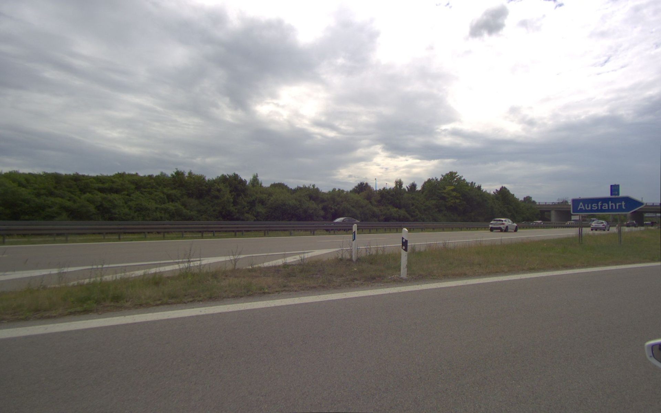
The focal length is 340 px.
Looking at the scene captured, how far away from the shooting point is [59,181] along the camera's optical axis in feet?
104

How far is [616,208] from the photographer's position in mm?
19549

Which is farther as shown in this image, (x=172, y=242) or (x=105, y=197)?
(x=105, y=197)

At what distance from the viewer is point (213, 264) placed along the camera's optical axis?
760 centimetres

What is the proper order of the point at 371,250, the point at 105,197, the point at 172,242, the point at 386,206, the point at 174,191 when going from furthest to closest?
the point at 386,206 > the point at 174,191 > the point at 105,197 > the point at 172,242 > the point at 371,250

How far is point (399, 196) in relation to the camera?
217 ft

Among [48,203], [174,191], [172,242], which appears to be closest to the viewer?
[172,242]

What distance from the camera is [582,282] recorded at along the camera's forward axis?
23.6ft

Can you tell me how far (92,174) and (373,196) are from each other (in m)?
42.5

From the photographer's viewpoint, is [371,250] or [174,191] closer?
[371,250]

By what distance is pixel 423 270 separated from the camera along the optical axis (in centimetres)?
818

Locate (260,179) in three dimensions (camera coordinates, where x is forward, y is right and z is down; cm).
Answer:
(5356, -1144, -446)

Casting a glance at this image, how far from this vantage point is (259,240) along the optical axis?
54.1 ft

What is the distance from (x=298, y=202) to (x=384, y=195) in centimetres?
2442

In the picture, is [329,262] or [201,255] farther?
[201,255]

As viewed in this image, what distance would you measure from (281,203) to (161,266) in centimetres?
3675

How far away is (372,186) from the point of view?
65179 mm

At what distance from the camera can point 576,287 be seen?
22.5ft

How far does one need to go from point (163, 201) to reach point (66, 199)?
7.88 meters

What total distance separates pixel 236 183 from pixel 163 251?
32.7 m

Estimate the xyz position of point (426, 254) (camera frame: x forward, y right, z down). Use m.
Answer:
(10.60, 2.92, 1.36)

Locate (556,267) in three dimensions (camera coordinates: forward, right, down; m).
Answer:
(9.02, 5.94, 1.50)

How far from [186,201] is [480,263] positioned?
115 ft
